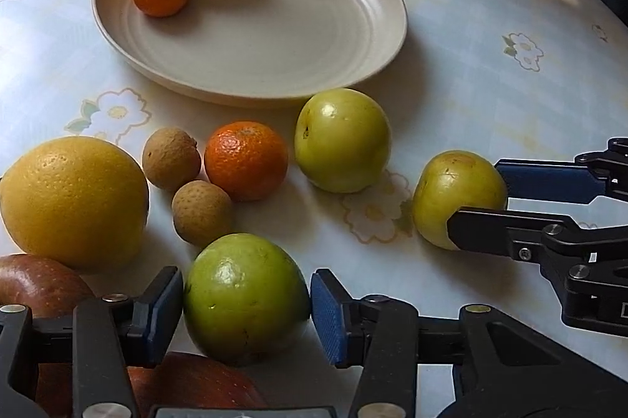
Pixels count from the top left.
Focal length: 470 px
How far should the jaws open to grab the green apple at <344, 132> in metres? -> 0.044
closest to cam between the lemon at <73, 199> and the plate? -> lemon
